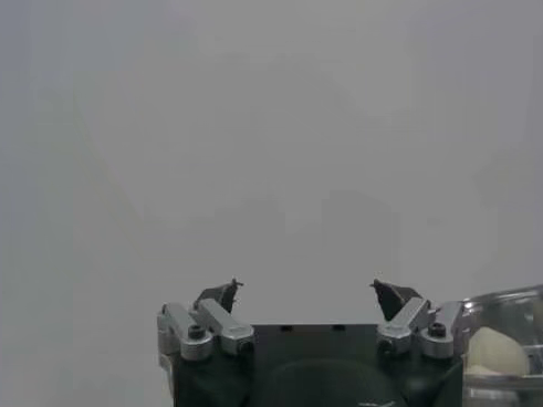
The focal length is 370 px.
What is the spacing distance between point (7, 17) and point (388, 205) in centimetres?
74.8

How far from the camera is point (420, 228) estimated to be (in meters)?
0.644

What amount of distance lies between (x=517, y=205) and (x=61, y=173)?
0.824 m

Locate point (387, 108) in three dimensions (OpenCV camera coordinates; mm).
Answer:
(213, -173, 658)

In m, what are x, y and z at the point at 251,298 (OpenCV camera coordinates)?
(-0.034, 0.166, 0.641)

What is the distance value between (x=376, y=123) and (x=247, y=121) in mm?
235

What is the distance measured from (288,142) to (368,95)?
172 millimetres

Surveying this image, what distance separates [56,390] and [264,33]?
2.389ft

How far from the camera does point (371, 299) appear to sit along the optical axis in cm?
63.5

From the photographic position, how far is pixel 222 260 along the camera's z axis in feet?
2.117

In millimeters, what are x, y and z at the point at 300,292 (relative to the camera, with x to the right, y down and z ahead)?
(51, 157, 640)

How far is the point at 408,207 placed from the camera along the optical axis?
0.648 metres

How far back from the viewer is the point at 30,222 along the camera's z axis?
65.1 cm

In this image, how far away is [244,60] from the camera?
659 millimetres

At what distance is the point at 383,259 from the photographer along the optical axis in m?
0.641

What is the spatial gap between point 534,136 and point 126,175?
0.755 meters

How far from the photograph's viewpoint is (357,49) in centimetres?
66.3

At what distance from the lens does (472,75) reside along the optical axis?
66.3 centimetres
